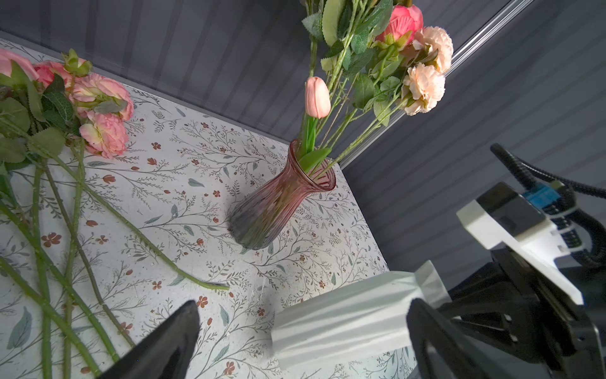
Loading items starting from the right side of the image, is the pink bloom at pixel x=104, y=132 loaded before or after the vase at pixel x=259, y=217? after
Suppose the pink bloom stays put and the gripper edges left from the camera's view. Does the gap between them shrink? yes
